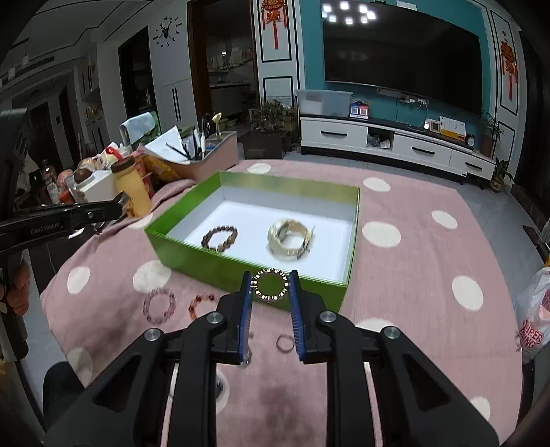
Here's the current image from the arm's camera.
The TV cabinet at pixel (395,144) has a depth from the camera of 151.7 cm.
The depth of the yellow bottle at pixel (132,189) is 39.8 cm.
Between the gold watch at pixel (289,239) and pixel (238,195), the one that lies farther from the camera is pixel (238,195).
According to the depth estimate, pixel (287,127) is 192.8 cm from the camera.
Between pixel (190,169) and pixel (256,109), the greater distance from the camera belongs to pixel (256,109).
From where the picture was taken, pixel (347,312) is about 23.0 cm away.
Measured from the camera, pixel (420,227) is 33.9 cm away.
